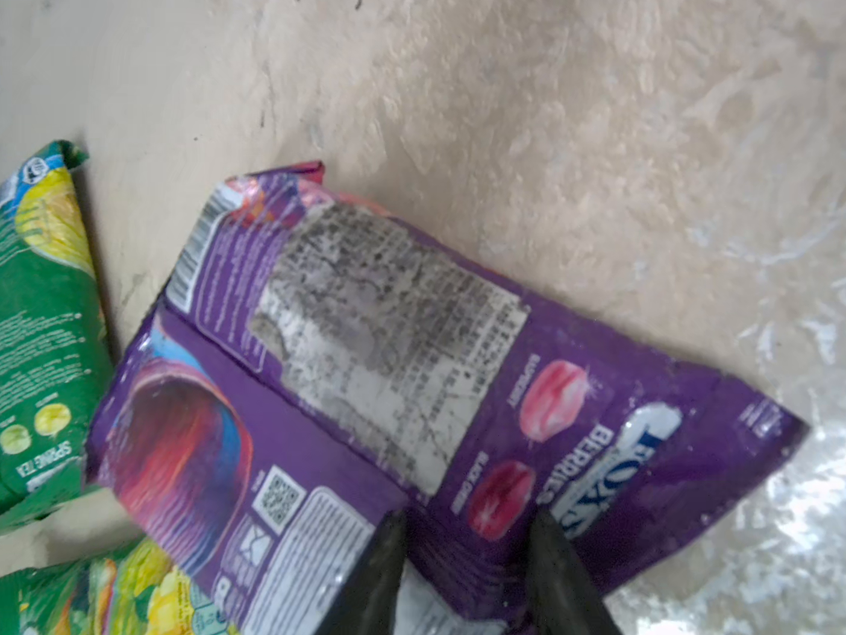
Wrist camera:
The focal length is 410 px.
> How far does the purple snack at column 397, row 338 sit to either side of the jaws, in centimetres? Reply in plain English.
Close to 1.5 cm left.
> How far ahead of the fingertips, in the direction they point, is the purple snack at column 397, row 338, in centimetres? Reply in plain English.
Roughly 1.8 cm.
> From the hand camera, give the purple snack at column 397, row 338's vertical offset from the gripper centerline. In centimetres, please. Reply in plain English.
4.0 cm up.
